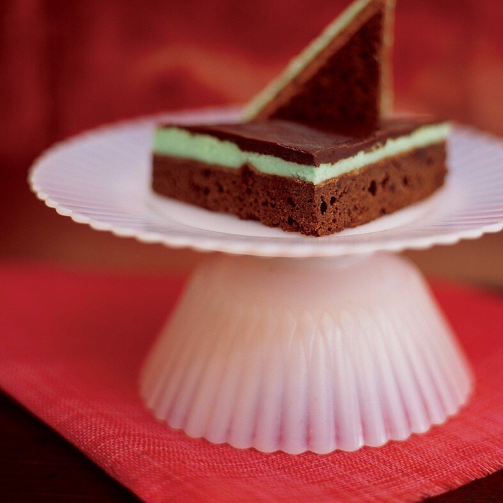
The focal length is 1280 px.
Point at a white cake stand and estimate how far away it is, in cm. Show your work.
Location: (297, 296)
Opposite edges: (36, 194), (448, 327)
Size in pixels = √((448 − 36)² + (327 − 194)²) = 433 px
Physical size ≈ 13.2 cm
Depth = focal length × physical size ÷ size in pixels = 1280 × 13.2 ÷ 433 = 39.0 cm
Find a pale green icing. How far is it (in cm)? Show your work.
Location: (280, 165)
Opposite edges: (155, 152), (447, 135)
Size in pixels = √((447 − 155)² + (152 − 135)²) = 292 px
Physical size ≈ 9.2 cm
Depth = focal length × physical size ÷ size in pixels = 1280 × 9.2 ÷ 292 = 40.3 cm
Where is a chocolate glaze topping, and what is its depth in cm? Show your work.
Location: (306, 138)
Opposite edges: (167, 125), (435, 121)
Size in pixels = √((435 − 167)² + (125 − 121)²) = 268 px
Physical size ≈ 8.2 cm
Depth = focal length × physical size ÷ size in pixels = 1280 × 8.2 ÷ 268 = 39.2 cm
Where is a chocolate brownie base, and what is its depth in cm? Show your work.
Location: (304, 196)
Opposite edges: (156, 192), (441, 183)
Size in pixels = √((441 − 156)² + (192 − 183)²) = 285 px
Physical size ≈ 8.8 cm
Depth = focal length × physical size ÷ size in pixels = 1280 × 8.8 ÷ 285 = 39.5 cm
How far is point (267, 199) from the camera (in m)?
0.385
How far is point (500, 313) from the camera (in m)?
0.472
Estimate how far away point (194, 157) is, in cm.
40.7
